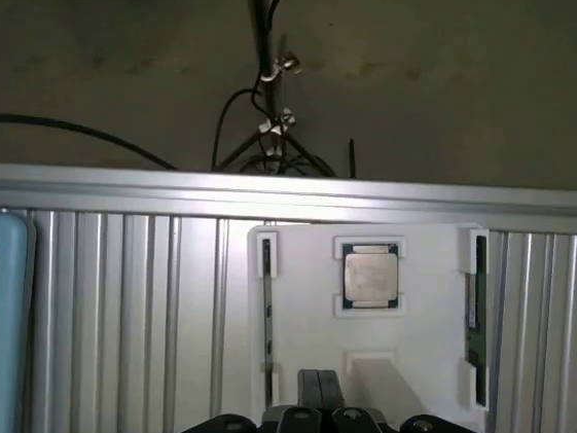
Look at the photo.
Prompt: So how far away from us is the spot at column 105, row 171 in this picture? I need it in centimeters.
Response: 33.9 cm

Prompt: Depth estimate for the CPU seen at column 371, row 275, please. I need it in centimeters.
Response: 32.0 cm

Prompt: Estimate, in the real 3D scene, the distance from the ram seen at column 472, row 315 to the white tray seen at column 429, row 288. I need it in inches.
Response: 1.5 in

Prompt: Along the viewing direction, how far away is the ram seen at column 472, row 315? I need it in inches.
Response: 12.7 in

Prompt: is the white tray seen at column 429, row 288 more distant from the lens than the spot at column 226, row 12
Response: no

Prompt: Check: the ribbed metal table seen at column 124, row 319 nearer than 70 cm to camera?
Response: yes

